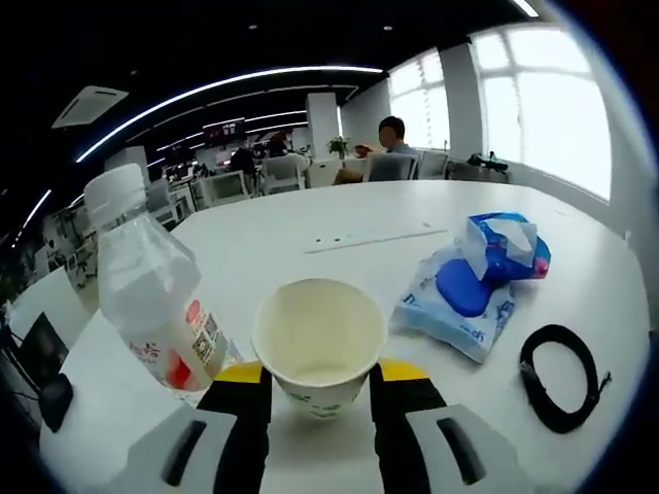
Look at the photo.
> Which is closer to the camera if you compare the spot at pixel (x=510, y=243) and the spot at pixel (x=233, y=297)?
The spot at pixel (x=510, y=243).
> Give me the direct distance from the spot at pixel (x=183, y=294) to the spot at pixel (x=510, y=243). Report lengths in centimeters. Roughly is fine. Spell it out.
Thirty-one centimetres.
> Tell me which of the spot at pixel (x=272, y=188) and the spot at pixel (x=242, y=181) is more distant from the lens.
The spot at pixel (x=272, y=188).
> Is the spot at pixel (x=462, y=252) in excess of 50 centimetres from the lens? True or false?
False.
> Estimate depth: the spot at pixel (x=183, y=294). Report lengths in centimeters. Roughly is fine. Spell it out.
Eight centimetres.
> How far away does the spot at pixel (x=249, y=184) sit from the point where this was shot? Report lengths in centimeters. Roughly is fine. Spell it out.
Two hundred thirty-six centimetres.
